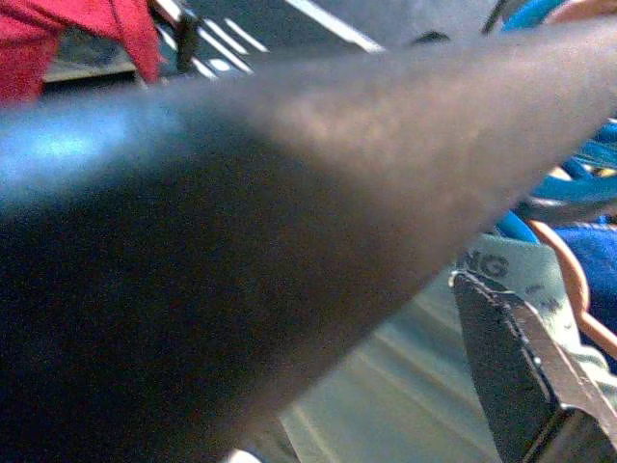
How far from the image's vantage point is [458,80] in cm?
8.3

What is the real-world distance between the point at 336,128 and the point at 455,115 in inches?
0.99

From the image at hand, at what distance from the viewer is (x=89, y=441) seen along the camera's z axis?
6.7 centimetres

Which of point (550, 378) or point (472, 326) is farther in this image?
point (472, 326)

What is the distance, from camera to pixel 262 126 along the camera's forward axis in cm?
7.9

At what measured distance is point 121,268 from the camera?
0.224 feet

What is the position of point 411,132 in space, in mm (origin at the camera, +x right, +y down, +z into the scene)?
(23, -22, 89)

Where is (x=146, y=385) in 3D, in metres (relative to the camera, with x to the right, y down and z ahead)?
(-0.030, 0.028, 0.070)

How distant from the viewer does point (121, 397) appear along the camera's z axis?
0.069 metres

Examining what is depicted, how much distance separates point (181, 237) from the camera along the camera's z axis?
69 millimetres

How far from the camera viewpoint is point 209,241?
0.072 metres

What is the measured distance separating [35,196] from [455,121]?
0.080m

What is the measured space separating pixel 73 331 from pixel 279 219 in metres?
0.041

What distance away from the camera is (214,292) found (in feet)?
0.239

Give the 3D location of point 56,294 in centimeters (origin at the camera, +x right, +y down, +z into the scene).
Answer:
(-4.2, 1.1, 6.5)

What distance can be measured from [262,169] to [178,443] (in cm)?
5.7

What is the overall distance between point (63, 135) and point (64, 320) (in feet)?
0.102

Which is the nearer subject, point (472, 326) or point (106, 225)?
point (106, 225)

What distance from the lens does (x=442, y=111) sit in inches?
3.34
